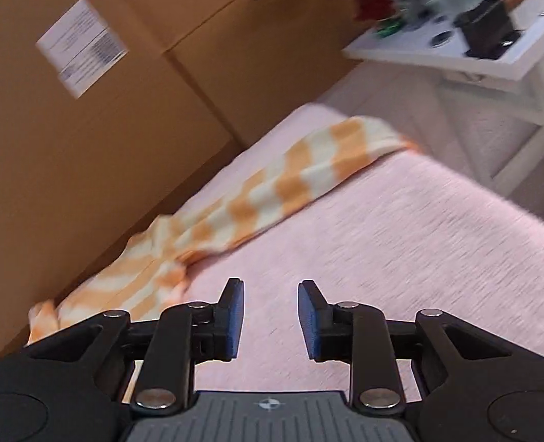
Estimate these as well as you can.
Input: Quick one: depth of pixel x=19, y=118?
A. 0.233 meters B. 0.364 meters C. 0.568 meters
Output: B
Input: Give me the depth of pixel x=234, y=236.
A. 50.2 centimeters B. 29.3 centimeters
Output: B
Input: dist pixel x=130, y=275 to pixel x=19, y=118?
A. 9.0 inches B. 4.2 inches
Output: A
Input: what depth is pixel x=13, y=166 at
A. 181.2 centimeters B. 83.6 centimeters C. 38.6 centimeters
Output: C
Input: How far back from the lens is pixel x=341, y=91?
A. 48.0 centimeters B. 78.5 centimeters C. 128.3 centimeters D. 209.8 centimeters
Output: A
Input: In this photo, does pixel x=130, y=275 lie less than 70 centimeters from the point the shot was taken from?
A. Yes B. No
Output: A
